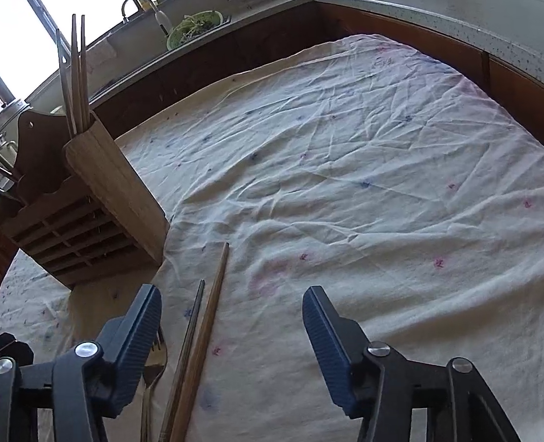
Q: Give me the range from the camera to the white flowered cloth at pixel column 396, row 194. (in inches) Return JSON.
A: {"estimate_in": 8.6}
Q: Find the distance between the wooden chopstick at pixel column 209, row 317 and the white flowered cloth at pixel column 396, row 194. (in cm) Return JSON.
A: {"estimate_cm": 16.5}
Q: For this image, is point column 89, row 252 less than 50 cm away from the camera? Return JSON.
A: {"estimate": true}
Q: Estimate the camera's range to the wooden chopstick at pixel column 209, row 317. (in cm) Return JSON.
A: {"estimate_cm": 20.7}
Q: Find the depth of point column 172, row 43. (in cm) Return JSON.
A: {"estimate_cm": 121.5}
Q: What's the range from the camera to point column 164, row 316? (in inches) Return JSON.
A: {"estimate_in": 8.6}
